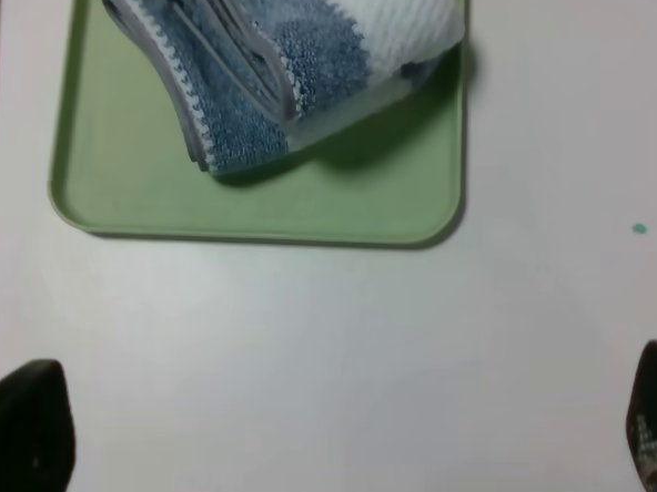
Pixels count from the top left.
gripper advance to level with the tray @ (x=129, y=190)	30.9 centimetres.
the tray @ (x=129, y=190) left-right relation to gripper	Left.
